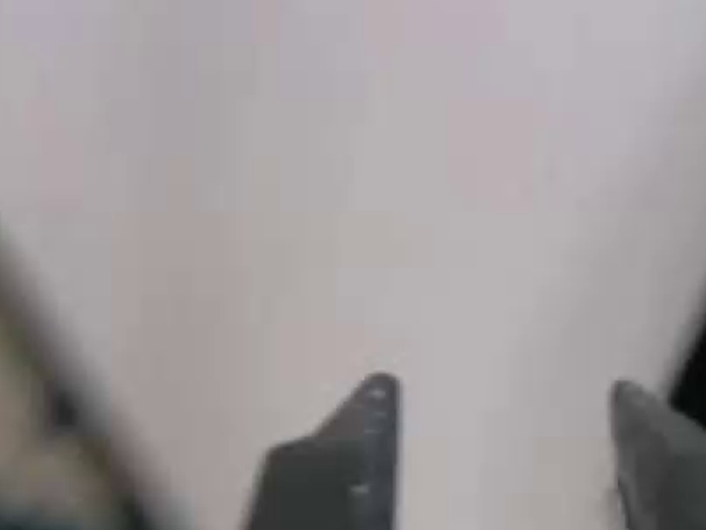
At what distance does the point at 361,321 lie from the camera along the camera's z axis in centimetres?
63.7

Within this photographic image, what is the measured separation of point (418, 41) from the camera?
59.4 cm

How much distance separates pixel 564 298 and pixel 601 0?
0.131 meters

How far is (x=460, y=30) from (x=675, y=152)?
6.46 inches

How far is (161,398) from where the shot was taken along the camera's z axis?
831 millimetres

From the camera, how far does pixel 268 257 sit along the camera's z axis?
0.712 meters

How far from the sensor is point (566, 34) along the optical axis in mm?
510

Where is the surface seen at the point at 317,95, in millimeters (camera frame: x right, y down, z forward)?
(-25, -93, 667)

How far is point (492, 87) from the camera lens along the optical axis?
55.1cm

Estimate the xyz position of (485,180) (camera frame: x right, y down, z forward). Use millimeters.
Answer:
(86, -40, 555)

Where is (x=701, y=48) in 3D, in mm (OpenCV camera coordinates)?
(186, -87, 451)

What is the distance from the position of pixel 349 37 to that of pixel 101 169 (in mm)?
358

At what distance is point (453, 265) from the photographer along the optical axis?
57.4 cm

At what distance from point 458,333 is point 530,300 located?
0.201 ft

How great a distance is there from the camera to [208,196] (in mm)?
769

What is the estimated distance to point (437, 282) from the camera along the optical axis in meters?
0.585

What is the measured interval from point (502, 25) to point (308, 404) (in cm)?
27.0

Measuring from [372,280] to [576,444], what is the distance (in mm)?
187

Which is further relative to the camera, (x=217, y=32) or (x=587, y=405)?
(x=217, y=32)
